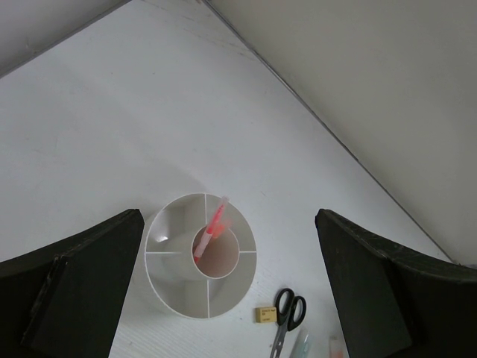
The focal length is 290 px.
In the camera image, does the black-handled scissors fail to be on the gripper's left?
yes
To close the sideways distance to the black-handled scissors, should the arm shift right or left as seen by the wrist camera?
right
